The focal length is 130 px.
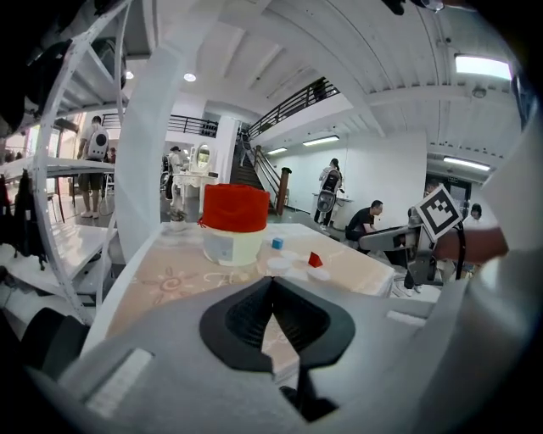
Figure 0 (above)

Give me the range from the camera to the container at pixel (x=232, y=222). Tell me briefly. Approximately 28 centimetres.
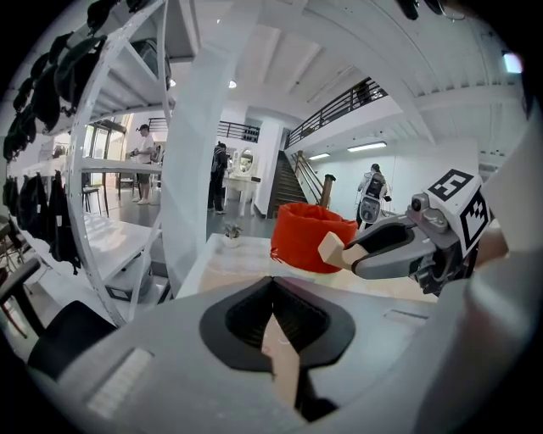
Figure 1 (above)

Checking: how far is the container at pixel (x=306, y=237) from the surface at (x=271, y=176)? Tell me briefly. About 264 centimetres apart.
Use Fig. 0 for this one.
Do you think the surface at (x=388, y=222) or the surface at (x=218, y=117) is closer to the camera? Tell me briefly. The surface at (x=388, y=222) is in front.
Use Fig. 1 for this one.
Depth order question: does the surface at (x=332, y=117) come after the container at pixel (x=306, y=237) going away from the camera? yes
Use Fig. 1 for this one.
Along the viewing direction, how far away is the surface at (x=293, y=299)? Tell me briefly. Approximately 8 centimetres.
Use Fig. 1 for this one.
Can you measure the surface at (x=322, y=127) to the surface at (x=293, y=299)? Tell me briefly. That's roughly 442 centimetres.
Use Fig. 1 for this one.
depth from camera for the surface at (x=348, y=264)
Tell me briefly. It's about 15 centimetres away.
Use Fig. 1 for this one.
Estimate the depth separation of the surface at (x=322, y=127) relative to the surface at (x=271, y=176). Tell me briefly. It's 52 centimetres deeper.
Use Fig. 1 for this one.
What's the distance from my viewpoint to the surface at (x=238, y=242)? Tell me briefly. About 45 centimetres.
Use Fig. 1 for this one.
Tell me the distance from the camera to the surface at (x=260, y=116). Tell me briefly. Maybe 508 centimetres.
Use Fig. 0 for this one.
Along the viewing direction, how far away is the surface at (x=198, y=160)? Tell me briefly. Close to 281 centimetres.
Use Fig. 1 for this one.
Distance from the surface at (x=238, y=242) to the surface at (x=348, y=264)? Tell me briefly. Best guess: 37 centimetres.
